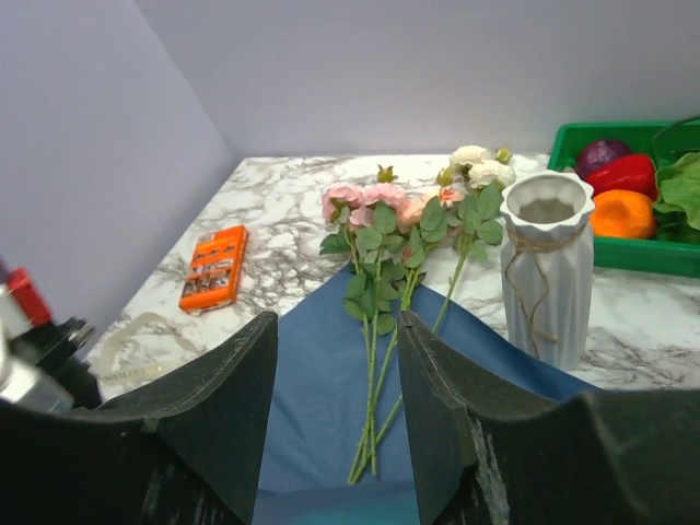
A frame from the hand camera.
### Find the left/right offset of the blue paper at pixel (319, 398) relative to the tips of the gripper. In mm, please. Just the number. Positive means right.
-36

### Work out how far the gripper fingertips are from the beige ribbon strip at pixel (523, 245). In mm, please. Just the number.
255

### How far forward is the blue paper at pixel (319, 398), measured from the fingertips along where the gripper points in mm? Just the number.
148

